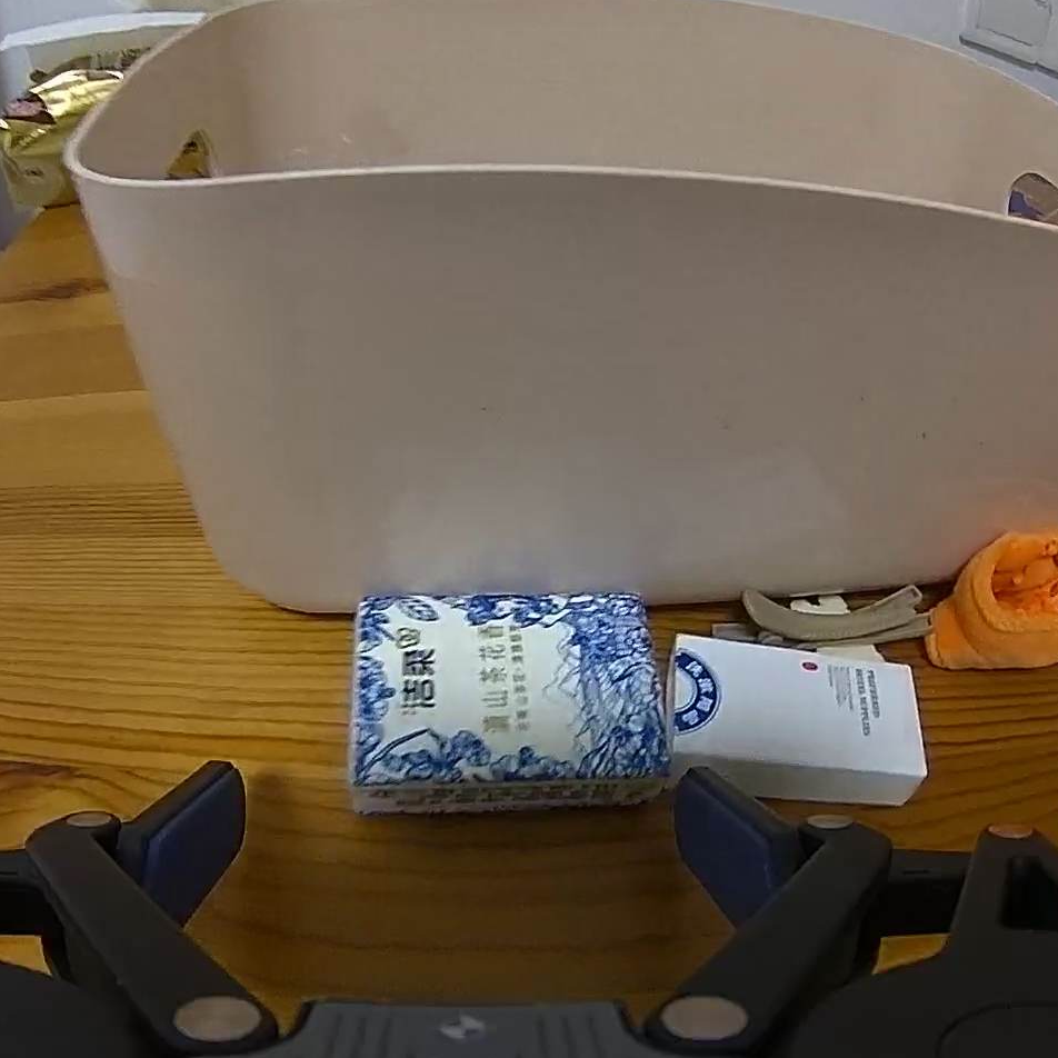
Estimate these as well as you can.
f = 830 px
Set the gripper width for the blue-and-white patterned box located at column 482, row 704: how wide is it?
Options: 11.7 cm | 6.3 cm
6.3 cm
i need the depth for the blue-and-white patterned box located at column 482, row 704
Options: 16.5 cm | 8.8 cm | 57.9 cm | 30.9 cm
16.5 cm
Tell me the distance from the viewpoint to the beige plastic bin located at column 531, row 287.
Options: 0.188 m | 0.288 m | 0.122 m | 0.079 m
0.122 m
